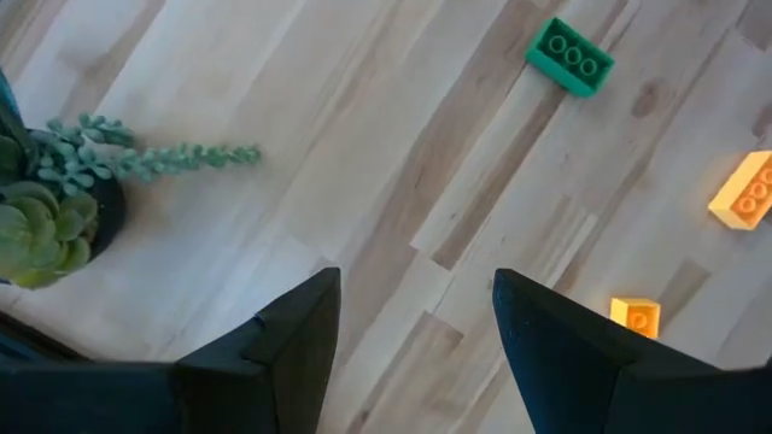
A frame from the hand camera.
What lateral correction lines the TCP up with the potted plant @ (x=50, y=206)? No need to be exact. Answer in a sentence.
Centering the tool tip on the potted plant @ (x=50, y=206) calls for a sideways translation of 22 centimetres left.
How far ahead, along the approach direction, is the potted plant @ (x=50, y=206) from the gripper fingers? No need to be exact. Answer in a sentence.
The along-axis distance from the fingertips to the potted plant @ (x=50, y=206) works out to 13 centimetres.
